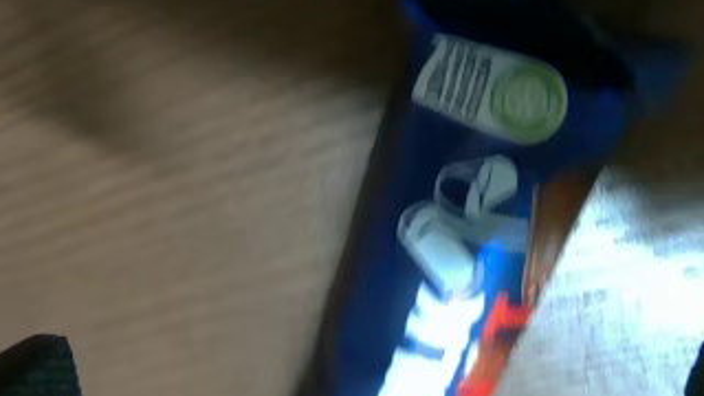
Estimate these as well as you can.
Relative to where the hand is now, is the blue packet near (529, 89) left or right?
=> Pretty sure it's right.
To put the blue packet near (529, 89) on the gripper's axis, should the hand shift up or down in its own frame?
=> Go up.
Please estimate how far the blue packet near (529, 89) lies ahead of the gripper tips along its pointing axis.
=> Approx. 12 mm.
